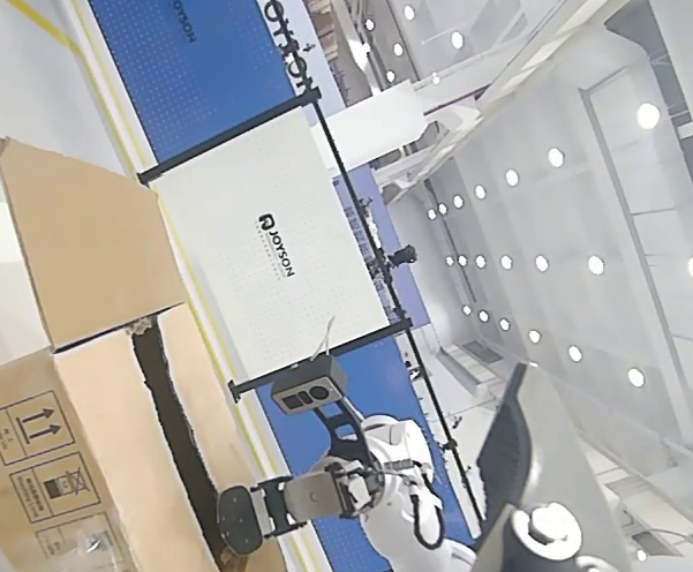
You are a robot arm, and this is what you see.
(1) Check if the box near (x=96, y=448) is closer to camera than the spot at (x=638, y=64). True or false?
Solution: true
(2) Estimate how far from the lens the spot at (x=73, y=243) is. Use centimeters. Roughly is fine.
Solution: 32 centimeters
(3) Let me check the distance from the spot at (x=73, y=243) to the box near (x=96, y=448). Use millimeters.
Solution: 127 millimeters
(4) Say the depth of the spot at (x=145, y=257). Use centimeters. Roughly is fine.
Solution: 45 centimeters
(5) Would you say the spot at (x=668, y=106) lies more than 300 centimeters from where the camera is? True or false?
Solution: true
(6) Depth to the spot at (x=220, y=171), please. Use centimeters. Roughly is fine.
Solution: 319 centimeters
